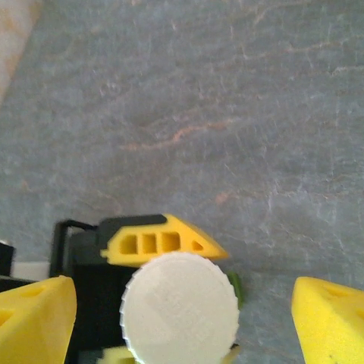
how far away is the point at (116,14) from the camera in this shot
21 inches from the camera.
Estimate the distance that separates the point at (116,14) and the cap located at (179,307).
Somewhere around 23 inches.
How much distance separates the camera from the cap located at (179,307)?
About 4 inches from the camera.
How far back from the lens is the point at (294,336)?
Around 12 inches.
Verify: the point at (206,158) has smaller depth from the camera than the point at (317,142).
no
